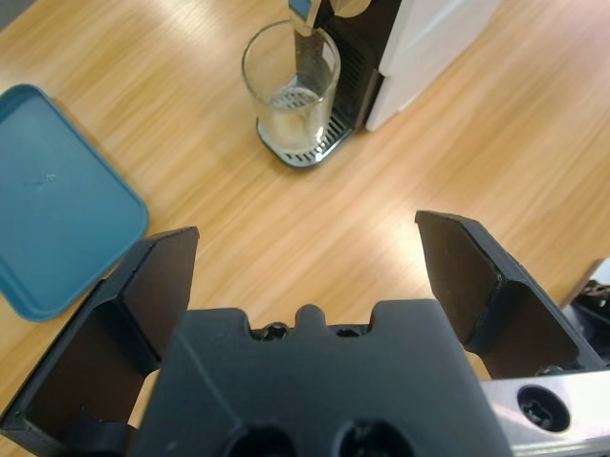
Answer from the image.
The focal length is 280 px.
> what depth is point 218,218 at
0.308 meters
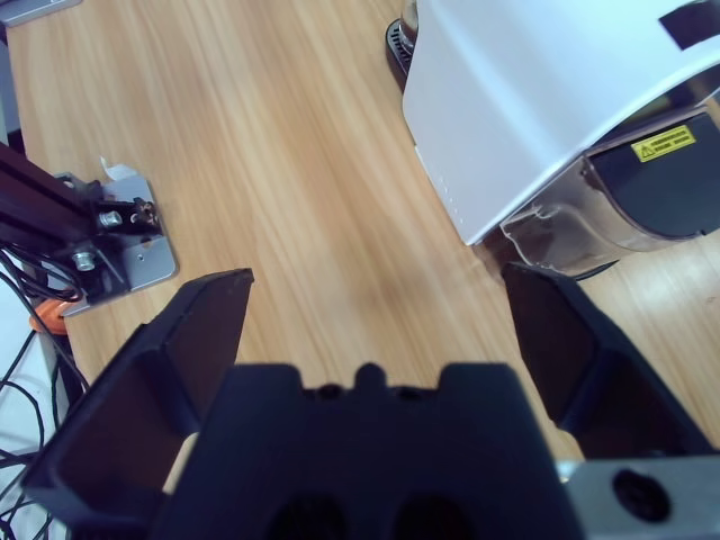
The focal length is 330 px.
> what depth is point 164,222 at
0.326 meters
